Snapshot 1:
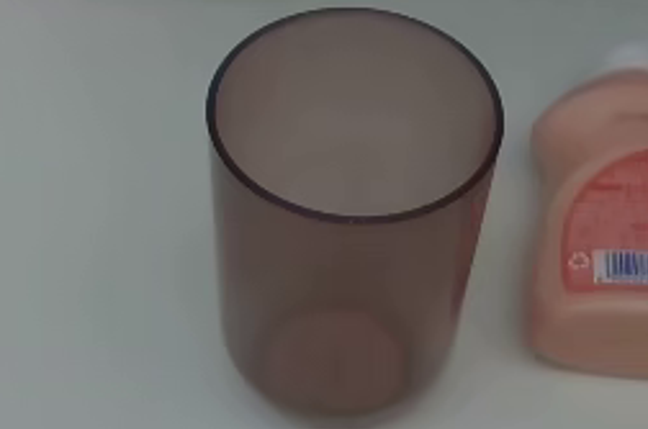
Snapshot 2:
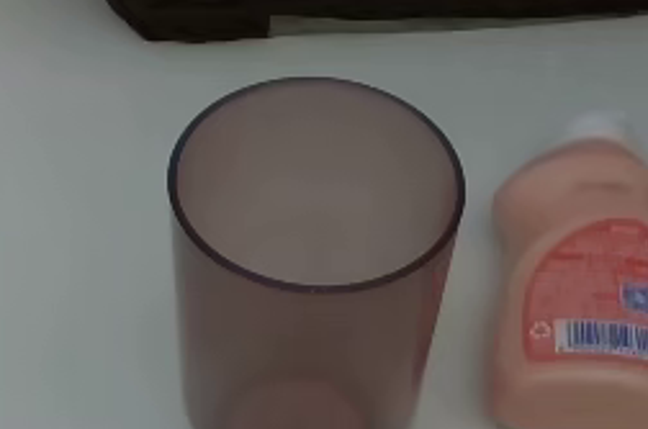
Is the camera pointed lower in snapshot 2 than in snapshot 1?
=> No
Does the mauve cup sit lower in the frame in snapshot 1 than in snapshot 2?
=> No
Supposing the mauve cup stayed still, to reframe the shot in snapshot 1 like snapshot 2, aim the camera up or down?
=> Up
